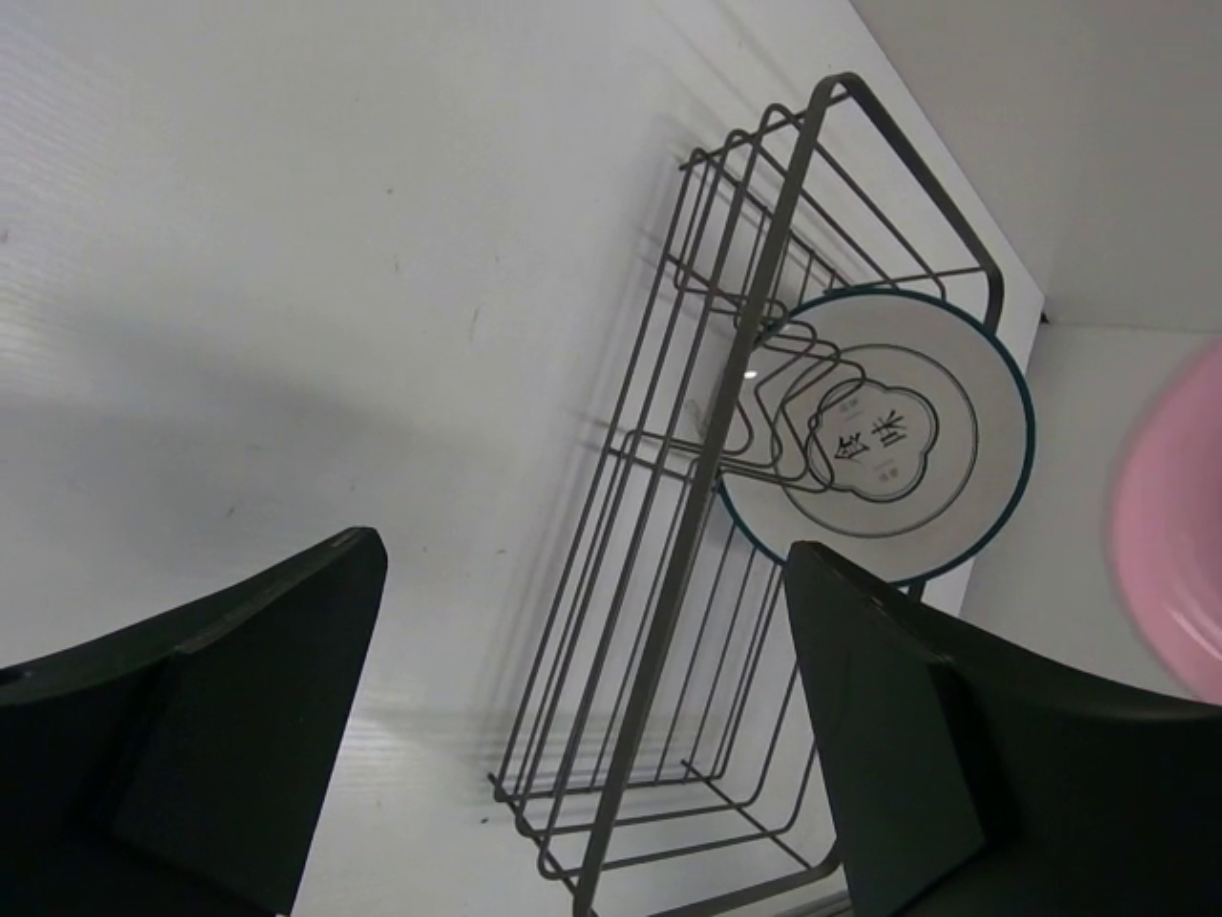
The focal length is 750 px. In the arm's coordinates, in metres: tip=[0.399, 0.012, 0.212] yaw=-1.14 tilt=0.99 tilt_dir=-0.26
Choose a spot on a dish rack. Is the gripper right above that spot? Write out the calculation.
Dish rack: at (659, 768)
Spot straight below the gripper: (242, 438)
Gap right in the image ≈ 0.247 m
Gap up in the image ≈ -0.249 m
Image right, in the arm's axes = (cos(yaw), sin(yaw)) = (cos(-1.14), sin(-1.14)) = (0.418, -0.909)
Image up, in the arm's axes = (-sin(yaw), cos(yaw)) = (0.909, 0.418)
Move = gap right × image right + gap up × image up = 0.247 × (0.418, -0.909) + (-0.249) × (0.909, 0.418) = (-0.123, -0.329) m
Goal = tip + move = (0.399, 0.012) + (-0.123, -0.329) = (0.276, -0.317) m
Length of the move = √((-0.123)² + (-0.329)²) = 0.351 m
Lined up (within 0.02 m)? 0.351 ≥ 0.02, so no
